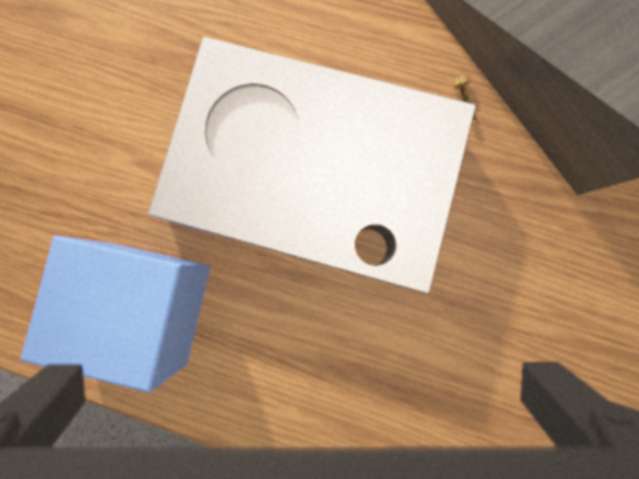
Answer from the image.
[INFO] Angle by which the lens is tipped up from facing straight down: 3°
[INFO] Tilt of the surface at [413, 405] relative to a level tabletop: 0°
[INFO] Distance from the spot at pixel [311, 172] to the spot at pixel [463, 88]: 0.103 metres
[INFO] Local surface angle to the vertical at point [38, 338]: 90°
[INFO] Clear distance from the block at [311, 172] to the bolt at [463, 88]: 0.006 metres
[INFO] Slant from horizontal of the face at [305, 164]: 0°
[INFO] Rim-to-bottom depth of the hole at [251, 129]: 0.005 metres
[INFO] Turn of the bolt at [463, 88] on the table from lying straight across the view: 76°
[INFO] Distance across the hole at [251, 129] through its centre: 0.047 metres
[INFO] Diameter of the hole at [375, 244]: 0.020 metres
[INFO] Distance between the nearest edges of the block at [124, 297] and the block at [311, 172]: 0.017 metres
